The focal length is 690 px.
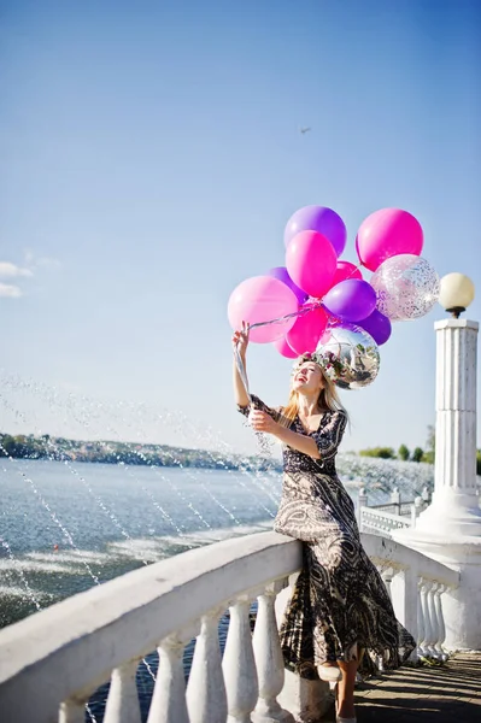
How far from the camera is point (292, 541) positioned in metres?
3.45

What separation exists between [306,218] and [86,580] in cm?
1068

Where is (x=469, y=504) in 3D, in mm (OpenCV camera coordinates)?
(2075, 1294, 6285)

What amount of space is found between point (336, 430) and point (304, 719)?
1492 mm

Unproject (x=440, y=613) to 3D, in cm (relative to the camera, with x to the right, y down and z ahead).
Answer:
(161, 203, 558)

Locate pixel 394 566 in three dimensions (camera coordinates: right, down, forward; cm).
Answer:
(109, 145, 491)

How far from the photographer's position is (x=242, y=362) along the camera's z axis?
12.9 ft

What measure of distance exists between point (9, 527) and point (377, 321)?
18604 millimetres

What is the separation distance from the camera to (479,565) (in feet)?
18.9

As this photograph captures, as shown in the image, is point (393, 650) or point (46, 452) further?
point (46, 452)

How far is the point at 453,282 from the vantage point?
6516mm

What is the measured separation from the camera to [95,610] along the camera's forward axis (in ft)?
7.38

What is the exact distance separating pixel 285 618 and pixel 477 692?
1.76m

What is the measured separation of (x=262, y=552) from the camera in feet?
10.4

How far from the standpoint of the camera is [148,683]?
7.33m

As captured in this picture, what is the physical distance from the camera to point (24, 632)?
6.64 ft

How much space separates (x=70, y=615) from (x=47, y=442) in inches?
1390

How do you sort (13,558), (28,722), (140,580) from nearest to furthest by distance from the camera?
(28,722) < (140,580) < (13,558)

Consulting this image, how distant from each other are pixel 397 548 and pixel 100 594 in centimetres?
296

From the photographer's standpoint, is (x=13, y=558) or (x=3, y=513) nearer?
(x=13, y=558)

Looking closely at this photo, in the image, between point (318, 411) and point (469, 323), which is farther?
point (469, 323)

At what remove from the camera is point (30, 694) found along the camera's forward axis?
184 centimetres

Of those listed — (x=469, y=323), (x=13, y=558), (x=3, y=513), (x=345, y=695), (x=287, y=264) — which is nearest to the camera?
(x=345, y=695)
